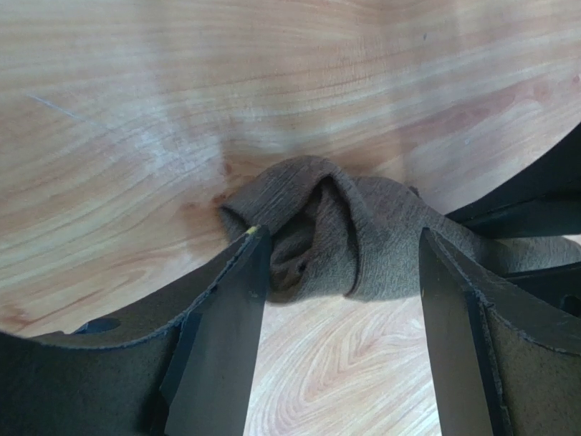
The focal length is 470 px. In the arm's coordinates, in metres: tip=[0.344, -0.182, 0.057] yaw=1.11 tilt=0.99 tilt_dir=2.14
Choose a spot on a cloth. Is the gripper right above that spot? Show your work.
Cloth: at (344, 221)
Going straight down, the gripper lands at: (286, 226)
Error right in the picture ≈ 0.013 m
Error up in the picture ≈ 0.002 m
Picture right, in the arm's axes = (cos(yaw), sin(yaw)) = (cos(1.11), sin(1.11)) = (0.445, 0.896)
Picture up, in the arm's axes = (-sin(yaw), cos(yaw)) = (-0.896, 0.445)
Move = error right * picture right + error up * picture up = 0.013 * (0.445, 0.896) + 0.002 * (-0.896, 0.445) = (0.004, 0.013) m
Goal = tip + move = (0.344, -0.182) + (0.004, 0.013) = (0.348, -0.169) m
Length of the move = sqrt(0.004^2 + 0.013^2) = 0.014 m
Lined up (within 0.02 m)? 0.014 < 0.02, so yes
